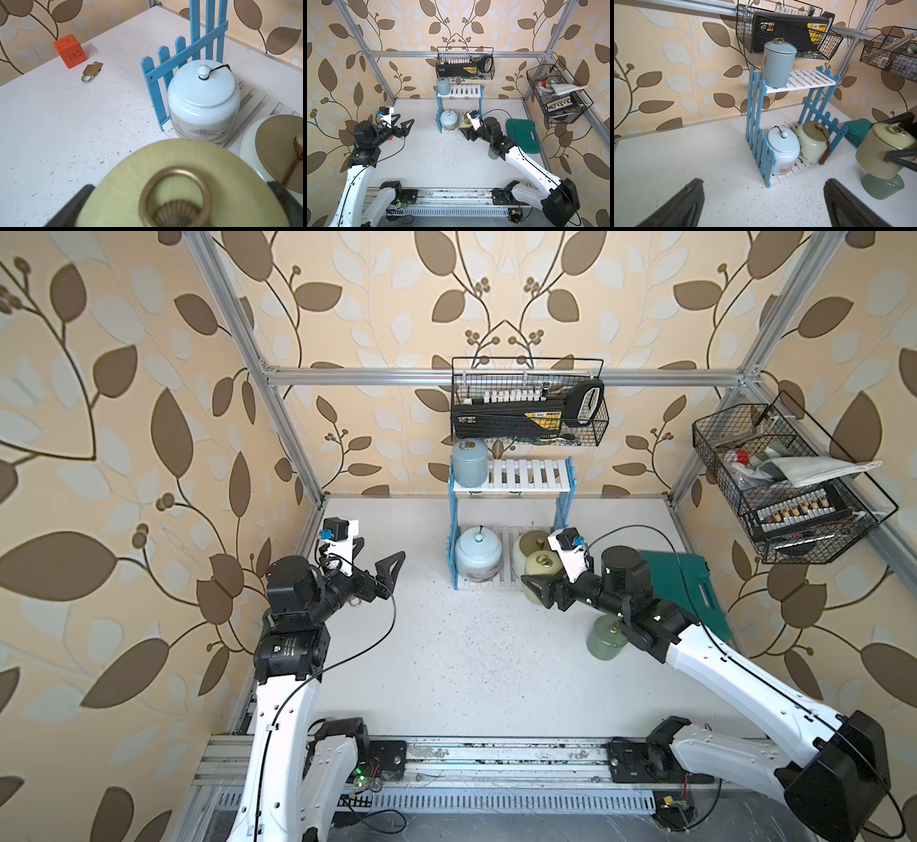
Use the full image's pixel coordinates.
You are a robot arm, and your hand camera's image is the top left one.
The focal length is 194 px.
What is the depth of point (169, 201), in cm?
7.2
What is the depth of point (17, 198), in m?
0.348
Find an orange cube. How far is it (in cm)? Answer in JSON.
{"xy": [70, 50], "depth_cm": 55.3}
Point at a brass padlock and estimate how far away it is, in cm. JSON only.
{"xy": [90, 71], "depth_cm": 55.6}
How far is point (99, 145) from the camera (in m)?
0.405
